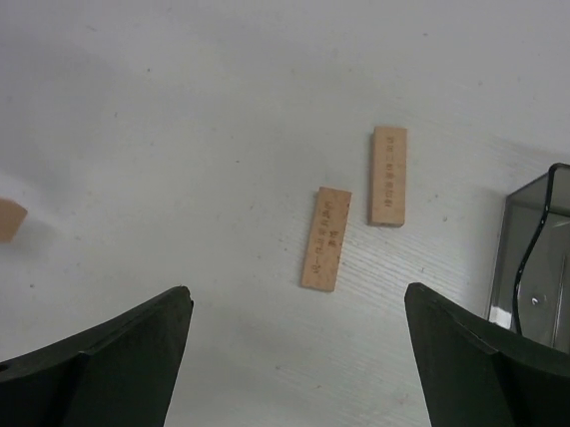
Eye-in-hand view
* **distance from camera to the translucent dark grey container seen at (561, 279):** 29.6 centimeters
* **fingertips to the light-tan wood block seen at (330, 213):** 14.8 centimeters
* **depth reading for the short lettered tan block seen at (390, 140):** 29.8 centimeters
* **the short lettered tan block seen at (390, 140) horizontal offset from tool tip:** 6.6 centimeters to the right
* **end effector lateral offset to the translucent dark grey container:** 19.5 centimeters to the right
